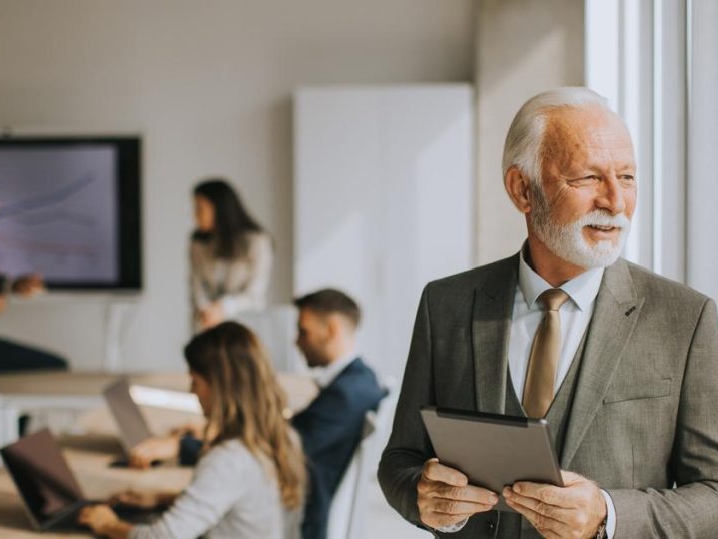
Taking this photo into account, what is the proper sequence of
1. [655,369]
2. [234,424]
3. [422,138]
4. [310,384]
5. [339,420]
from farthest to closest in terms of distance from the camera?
[422,138] > [310,384] > [339,420] > [234,424] > [655,369]

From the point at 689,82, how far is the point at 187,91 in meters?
5.31

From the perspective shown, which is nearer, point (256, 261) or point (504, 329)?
point (504, 329)

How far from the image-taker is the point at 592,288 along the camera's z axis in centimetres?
149

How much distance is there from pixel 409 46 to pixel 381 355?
2156mm

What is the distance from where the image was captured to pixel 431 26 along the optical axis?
6825 millimetres

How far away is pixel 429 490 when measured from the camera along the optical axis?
1377mm

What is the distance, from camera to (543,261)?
1.50 metres

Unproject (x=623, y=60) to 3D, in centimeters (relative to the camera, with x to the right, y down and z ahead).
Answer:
(80, -63, 298)

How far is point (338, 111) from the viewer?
6305mm

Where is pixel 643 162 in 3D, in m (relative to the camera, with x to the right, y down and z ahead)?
(0.77, -0.29, 2.67)

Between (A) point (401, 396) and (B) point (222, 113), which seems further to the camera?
(B) point (222, 113)

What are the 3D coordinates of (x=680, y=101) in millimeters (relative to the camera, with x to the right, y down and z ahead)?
(737, -385, 2273)

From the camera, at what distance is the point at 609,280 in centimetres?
147

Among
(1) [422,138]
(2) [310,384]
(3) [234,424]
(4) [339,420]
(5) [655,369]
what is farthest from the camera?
(1) [422,138]

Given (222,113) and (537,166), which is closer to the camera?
(537,166)

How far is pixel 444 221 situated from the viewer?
6.24 meters

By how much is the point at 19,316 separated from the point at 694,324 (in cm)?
649

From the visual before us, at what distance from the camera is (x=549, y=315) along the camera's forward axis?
1.48 meters

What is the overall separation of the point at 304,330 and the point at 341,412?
1.26 ft

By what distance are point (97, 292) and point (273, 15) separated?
230 cm

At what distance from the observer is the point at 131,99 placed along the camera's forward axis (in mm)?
7017

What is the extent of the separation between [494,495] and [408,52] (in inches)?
228
